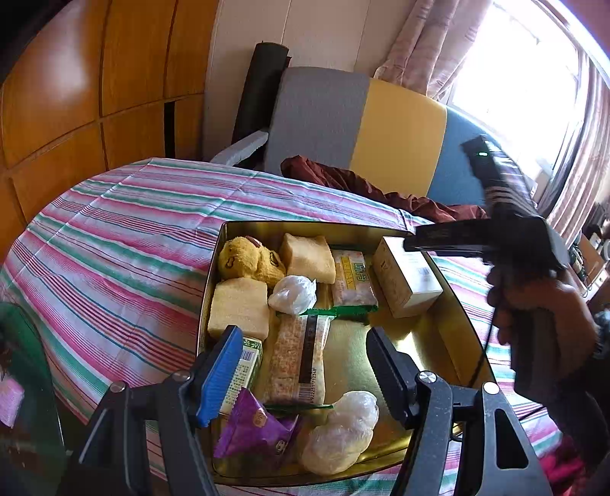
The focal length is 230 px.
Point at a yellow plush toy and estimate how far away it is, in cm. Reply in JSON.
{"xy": [244, 257], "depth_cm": 24.1}
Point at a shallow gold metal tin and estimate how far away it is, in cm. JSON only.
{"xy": [441, 340], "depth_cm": 25.4}
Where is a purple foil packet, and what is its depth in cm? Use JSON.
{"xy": [251, 427], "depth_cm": 12.7}
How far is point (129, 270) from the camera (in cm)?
25.8
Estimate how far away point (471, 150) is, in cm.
14.2
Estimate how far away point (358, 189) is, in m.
0.577
